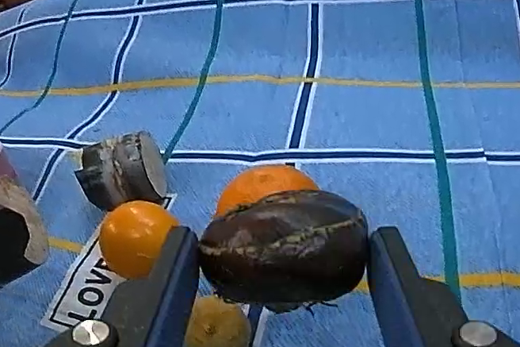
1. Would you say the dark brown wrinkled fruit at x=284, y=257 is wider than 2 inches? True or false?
False
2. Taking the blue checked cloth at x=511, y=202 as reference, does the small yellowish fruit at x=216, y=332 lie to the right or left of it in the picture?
Left
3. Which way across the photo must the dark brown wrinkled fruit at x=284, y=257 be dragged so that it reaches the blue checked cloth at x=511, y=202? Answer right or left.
Right
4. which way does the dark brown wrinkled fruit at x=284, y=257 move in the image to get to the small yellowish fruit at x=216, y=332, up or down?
Down
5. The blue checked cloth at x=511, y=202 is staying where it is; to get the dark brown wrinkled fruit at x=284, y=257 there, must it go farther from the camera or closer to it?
Farther
